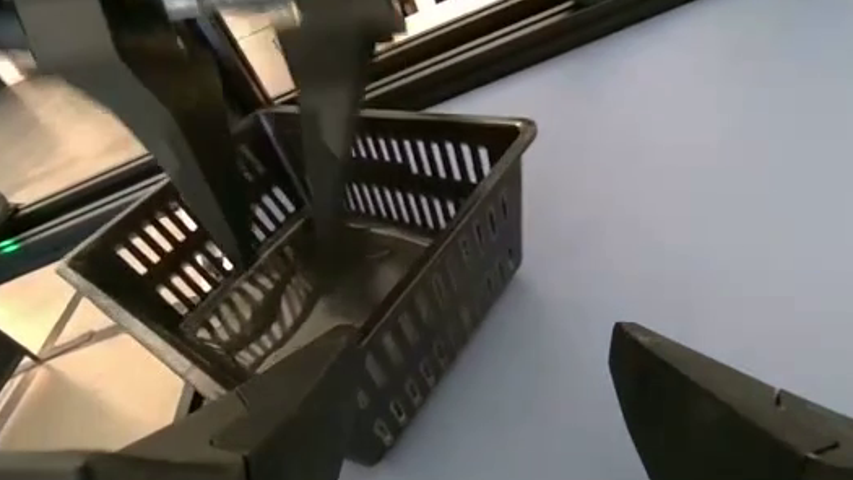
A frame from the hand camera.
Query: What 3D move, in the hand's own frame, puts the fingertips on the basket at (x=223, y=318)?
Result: left: 4.1 inches, down: 2.0 inches and forward: 4.4 inches
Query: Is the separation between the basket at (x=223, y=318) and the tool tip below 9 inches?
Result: yes
